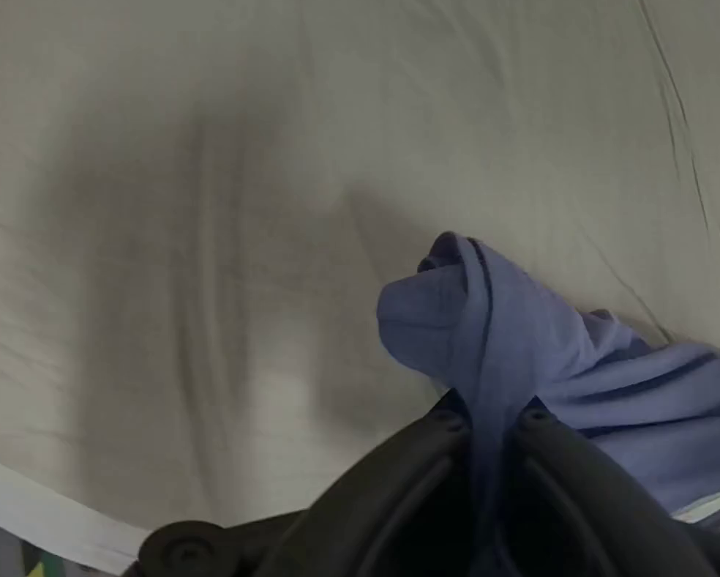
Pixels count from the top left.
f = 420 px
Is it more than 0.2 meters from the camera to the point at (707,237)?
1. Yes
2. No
1. Yes
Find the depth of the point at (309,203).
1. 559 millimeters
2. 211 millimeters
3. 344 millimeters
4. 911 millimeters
2. 211 millimeters
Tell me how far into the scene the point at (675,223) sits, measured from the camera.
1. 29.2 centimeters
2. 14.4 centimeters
1. 29.2 centimeters
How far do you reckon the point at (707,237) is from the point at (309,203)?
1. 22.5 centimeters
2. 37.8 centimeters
2. 37.8 centimeters
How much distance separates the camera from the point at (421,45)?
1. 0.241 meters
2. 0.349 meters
1. 0.241 meters
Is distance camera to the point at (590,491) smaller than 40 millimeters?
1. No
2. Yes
1. No
